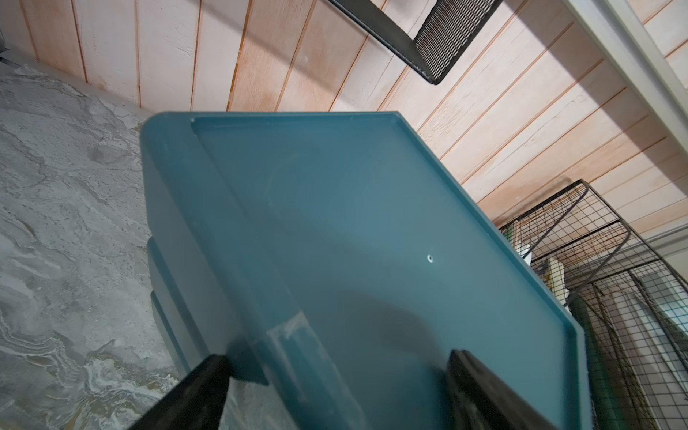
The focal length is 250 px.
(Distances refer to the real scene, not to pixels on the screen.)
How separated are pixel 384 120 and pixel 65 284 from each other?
305 millimetres

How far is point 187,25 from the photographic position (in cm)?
30.4

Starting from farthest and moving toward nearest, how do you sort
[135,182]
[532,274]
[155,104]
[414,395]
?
1. [155,104]
2. [135,182]
3. [532,274]
4. [414,395]

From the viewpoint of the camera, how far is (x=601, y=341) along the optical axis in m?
0.414

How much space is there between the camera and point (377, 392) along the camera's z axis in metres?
0.077

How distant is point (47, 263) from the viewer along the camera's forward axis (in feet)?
0.693

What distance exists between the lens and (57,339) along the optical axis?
0.625 ft

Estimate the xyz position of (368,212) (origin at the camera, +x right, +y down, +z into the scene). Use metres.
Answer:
(0.012, -0.001, 0.125)

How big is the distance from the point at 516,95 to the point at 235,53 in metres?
0.398

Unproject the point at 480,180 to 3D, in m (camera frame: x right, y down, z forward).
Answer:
(0.256, -0.061, 0.474)

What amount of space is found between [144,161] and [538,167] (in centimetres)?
55.9

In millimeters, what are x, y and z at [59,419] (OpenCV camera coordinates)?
(-209, 140, 170)

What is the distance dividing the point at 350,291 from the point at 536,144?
478 mm

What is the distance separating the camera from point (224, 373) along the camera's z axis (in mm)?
81

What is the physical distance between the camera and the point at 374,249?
11.3 centimetres

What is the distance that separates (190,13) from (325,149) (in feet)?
1.008

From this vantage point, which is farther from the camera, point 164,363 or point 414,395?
point 164,363

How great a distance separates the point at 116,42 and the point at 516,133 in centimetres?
58.7

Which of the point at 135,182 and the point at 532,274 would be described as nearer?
the point at 532,274

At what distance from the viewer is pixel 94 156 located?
0.281 metres

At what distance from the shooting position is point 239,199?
9.2 centimetres

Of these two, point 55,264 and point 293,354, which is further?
point 55,264

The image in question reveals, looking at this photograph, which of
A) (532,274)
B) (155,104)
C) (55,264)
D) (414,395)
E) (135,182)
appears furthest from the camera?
(155,104)
